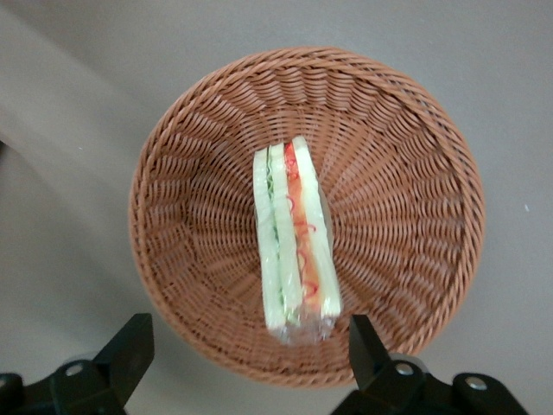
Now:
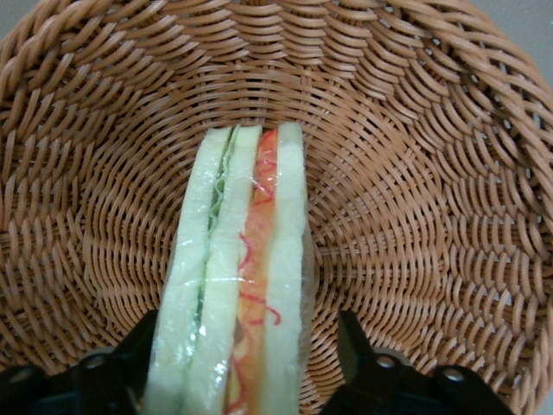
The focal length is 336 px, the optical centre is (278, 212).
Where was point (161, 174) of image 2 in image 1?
[231, 185]
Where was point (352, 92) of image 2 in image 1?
[328, 111]
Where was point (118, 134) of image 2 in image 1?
[202, 169]
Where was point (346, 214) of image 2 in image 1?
[344, 181]
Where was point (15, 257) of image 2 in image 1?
[163, 251]
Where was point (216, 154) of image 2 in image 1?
[263, 163]
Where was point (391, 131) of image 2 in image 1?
[357, 126]
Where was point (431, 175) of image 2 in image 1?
[388, 145]
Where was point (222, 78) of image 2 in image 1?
[254, 122]
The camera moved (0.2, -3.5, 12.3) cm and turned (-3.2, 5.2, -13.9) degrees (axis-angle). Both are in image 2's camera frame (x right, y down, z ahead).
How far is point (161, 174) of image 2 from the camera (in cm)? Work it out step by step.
Same point in image 1: (231, 185)
Lens distortion: small
With the camera's turn undone = (231, 185) rotated by (3.2, -5.2, 13.9) degrees = (210, 151)
Parallax in x = 210 - 161 = 49 px
Pixels from centre = 210 - 278 = -68 px
Depth = (focal length × move right - pixels from centre × move ahead) / parallax = (336 × 0.2 - (-68) × 12.3) / 49 = (67.2 - (-836.4)) / 49 = 903.6 / 49 = 18.4 cm
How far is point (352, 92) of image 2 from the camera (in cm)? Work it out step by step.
Same point in image 1: (328, 111)
Lens distortion: small
With the camera's turn undone = (328, 111) rotated by (3.2, -5.2, 13.9) degrees = (323, 103)
Parallax in x = 323 - 352 = -29 px
Pixels from centre = 323 - 278 = 45 px
Depth = (focal length × move right - pixels from centre × move ahead) / parallax = (336 × 0.2 - 45 × 12.3) / (-29) = (67.2 - 553.5) / (-29) = -486.3 / (-29) = 16.8 cm
